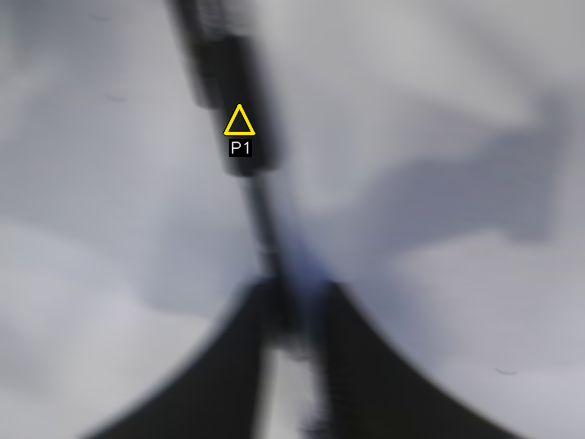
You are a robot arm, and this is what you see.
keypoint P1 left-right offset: left 11 millimetres
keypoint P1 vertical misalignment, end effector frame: up 48 millimetres
